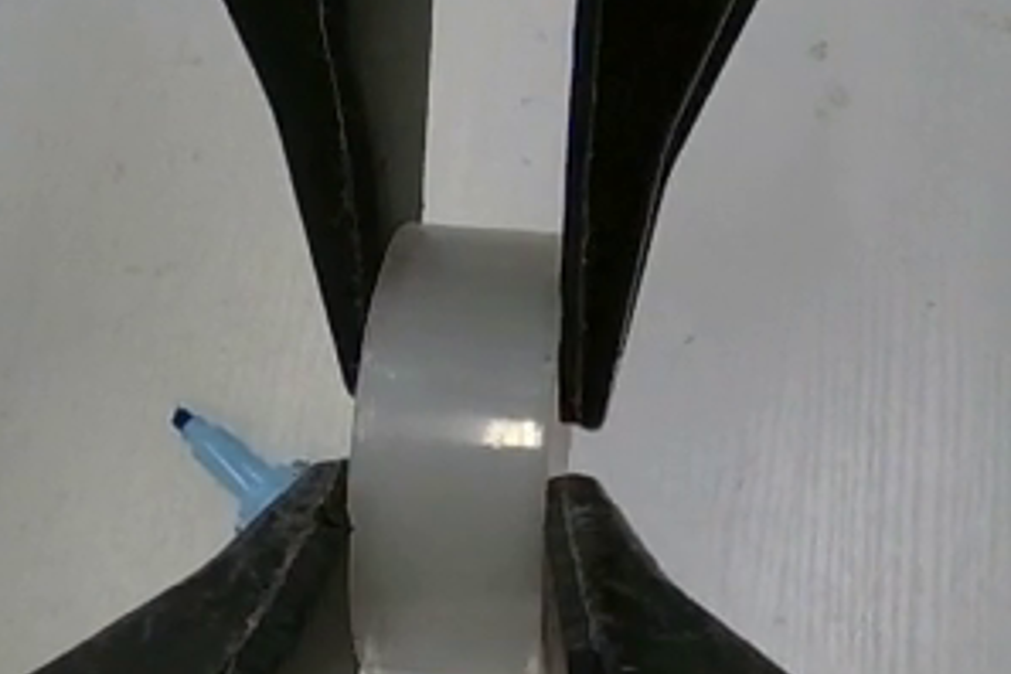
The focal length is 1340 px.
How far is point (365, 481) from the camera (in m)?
0.13
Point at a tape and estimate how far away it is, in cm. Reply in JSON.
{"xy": [454, 406], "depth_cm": 13.5}
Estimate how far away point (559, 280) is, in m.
0.15
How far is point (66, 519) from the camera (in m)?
0.35
